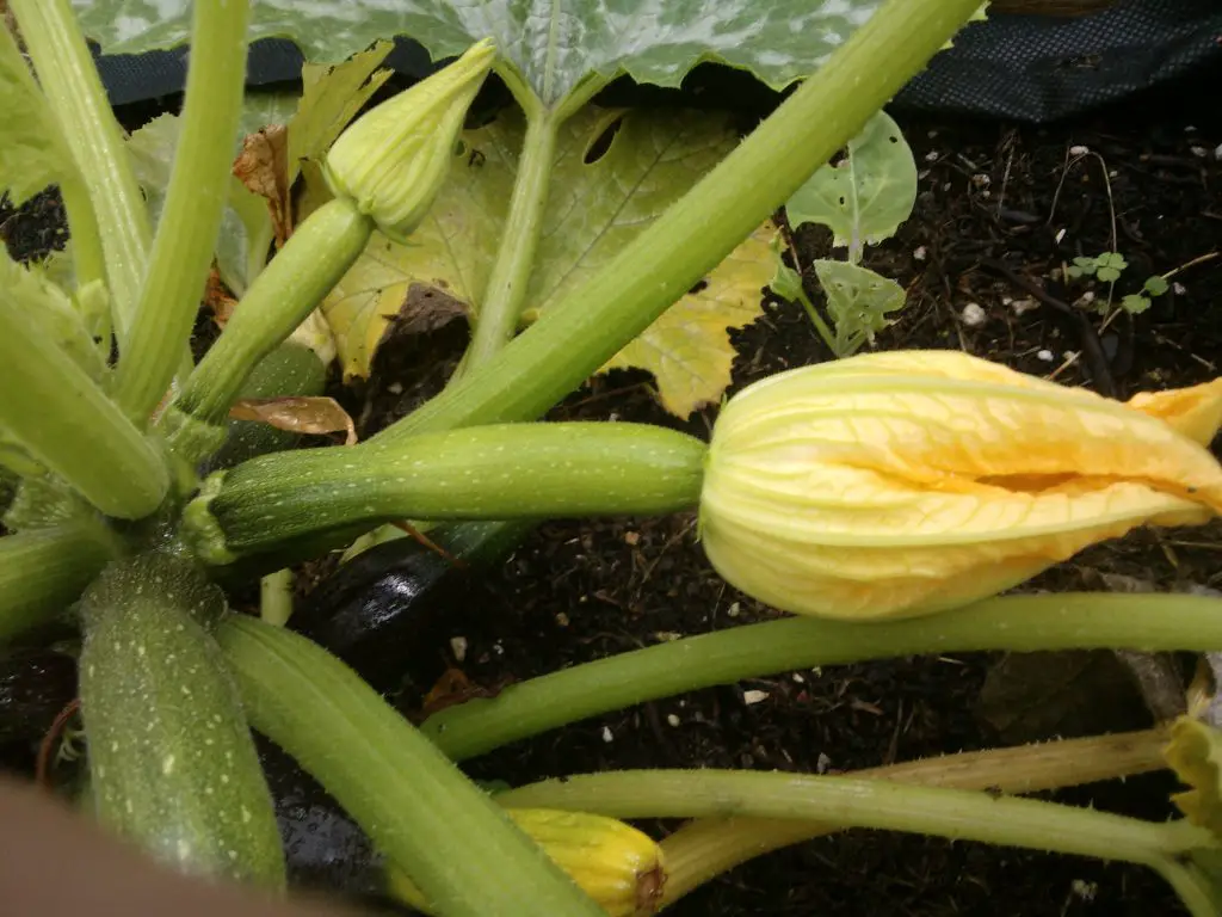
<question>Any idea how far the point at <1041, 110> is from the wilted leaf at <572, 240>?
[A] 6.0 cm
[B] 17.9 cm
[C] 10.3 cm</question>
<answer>B</answer>
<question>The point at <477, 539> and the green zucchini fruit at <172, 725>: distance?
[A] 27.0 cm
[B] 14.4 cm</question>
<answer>B</answer>
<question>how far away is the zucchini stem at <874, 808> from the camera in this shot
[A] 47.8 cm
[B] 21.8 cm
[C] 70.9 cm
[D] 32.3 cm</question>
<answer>A</answer>
